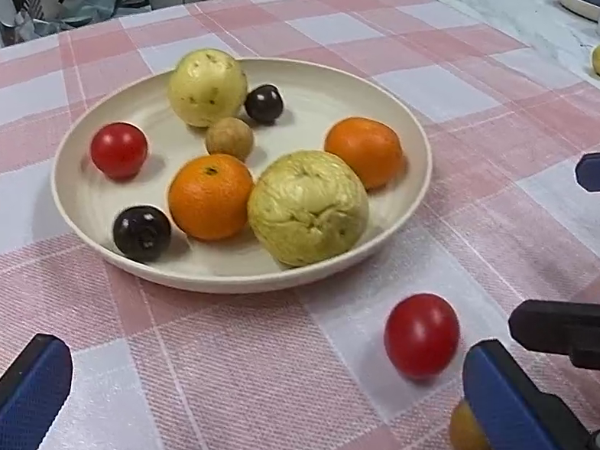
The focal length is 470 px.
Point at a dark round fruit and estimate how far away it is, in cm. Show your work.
Position in the image: (141, 229)
Endpoints: (112, 233), (170, 233)
Apparent span = 170 − 112 = 58 px
Real span ≈ 2.5 cm
Depth = focal length × real span / apparent span = 470 × 2.5 / 58 = 20.3 cm
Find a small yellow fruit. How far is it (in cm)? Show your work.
Position in the image: (230, 135)
Endpoints: (206, 131), (253, 142)
Apparent span = √((253 − 206)² + (142 − 131)²) = 48 px
Real span ≈ 2.6 cm
Depth = focal length × real span / apparent span = 470 × 2.6 / 48 = 25.5 cm
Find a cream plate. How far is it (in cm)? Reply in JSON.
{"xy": [319, 94], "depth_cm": 30.4}
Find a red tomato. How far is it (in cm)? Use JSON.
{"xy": [421, 329], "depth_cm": 15.1}
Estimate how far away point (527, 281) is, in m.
0.20
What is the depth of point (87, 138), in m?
0.26
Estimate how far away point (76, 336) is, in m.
0.18
